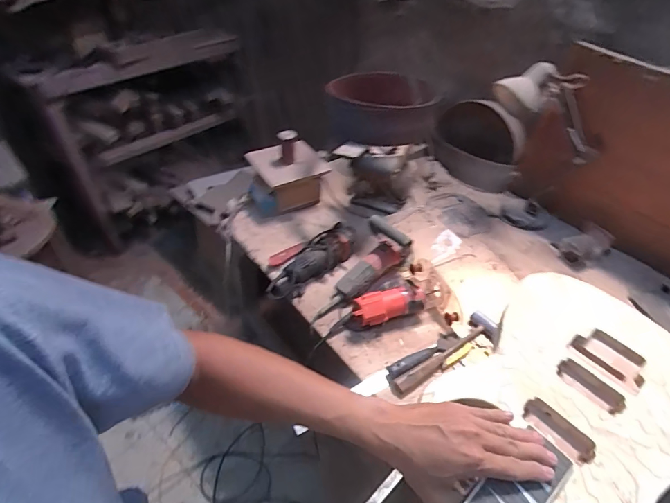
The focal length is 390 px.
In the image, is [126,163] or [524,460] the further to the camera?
[126,163]

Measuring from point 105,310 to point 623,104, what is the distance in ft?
3.71

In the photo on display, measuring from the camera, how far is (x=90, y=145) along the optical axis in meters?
1.58

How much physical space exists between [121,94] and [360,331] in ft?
4.29

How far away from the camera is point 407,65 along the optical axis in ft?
5.00

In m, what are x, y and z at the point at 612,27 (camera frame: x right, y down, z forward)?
(0.734, -0.593, 1.025)

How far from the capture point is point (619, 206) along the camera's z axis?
108.0 cm

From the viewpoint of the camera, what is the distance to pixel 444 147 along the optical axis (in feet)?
4.44

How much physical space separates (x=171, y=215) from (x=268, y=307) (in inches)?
33.46

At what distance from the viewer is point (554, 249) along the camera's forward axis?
1.13 metres

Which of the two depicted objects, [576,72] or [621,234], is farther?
[621,234]

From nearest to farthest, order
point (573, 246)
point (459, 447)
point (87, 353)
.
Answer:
point (87, 353), point (459, 447), point (573, 246)

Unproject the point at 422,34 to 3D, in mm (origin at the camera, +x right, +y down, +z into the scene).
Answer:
(312, -772, 1380)

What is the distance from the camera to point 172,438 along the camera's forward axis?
1.34 m

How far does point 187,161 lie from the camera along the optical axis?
6.649 feet

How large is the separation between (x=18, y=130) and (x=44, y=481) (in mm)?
1867

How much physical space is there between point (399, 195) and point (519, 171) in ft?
1.40

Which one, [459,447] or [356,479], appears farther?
[356,479]

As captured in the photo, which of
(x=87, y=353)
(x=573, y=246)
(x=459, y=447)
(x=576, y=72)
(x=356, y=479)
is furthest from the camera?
(x=356, y=479)

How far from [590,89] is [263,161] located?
883 mm

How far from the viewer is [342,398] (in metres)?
0.41

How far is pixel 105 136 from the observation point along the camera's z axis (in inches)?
61.66

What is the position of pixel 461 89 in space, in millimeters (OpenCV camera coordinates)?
(453, -579, 1386)
